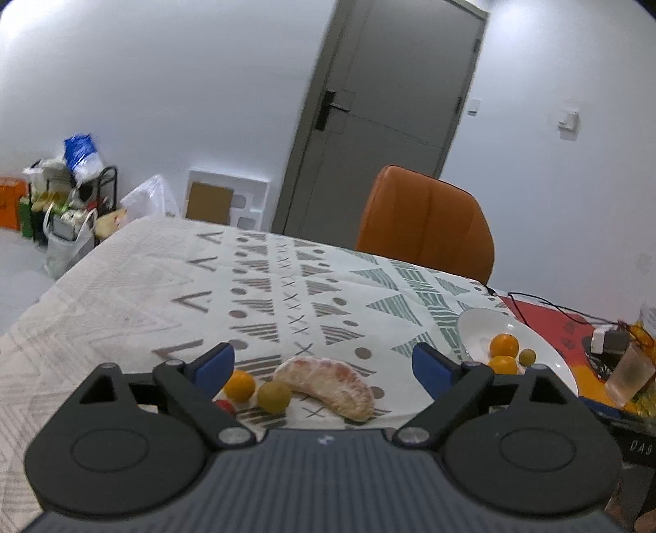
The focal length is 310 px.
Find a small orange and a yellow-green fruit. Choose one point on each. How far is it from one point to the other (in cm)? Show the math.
Small orange: pixel (504, 345), depth ≈ 34.2 cm
Yellow-green fruit: pixel (274, 395), depth ≈ 21.3 cm
Offset across the image ≈ 27.2 cm
Depth offset = 34.2 - 21.3 = 12.9 cm
Distance = sqrt(offset across the image^2 + depth offset^2) = sqrt(27.2^2 + 12.9^2) = 30.1 cm
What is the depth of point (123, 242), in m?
0.360
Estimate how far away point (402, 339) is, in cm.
34.7
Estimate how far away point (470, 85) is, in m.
1.428
